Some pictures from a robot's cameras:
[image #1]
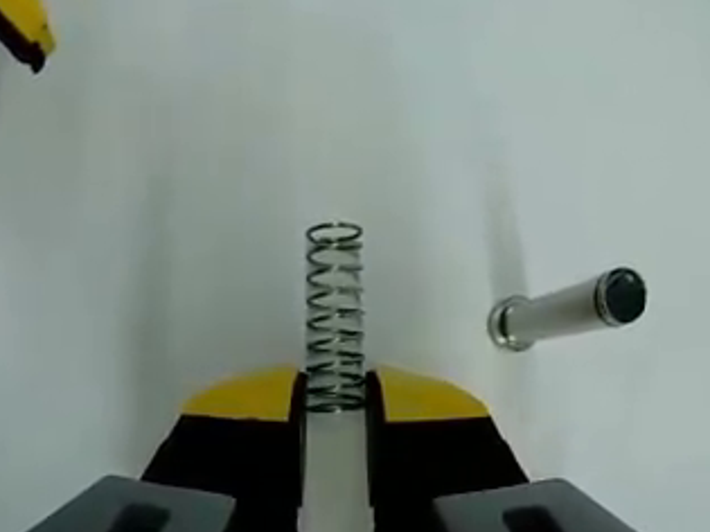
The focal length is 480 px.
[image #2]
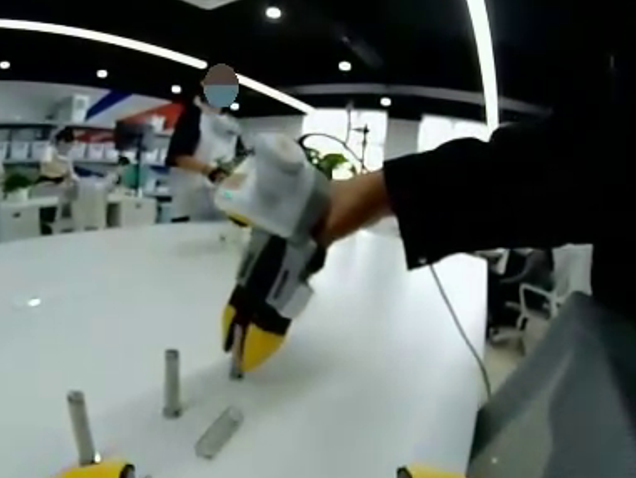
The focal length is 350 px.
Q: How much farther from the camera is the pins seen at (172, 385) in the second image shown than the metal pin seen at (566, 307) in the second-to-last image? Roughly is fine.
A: 14 centimetres
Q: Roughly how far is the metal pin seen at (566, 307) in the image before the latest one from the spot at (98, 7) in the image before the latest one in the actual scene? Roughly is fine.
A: about 19 centimetres
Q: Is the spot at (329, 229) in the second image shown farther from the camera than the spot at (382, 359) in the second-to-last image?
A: yes
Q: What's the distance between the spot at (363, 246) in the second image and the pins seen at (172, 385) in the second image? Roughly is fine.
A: about 122 centimetres
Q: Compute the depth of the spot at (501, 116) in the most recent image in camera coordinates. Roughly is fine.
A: about 397 centimetres
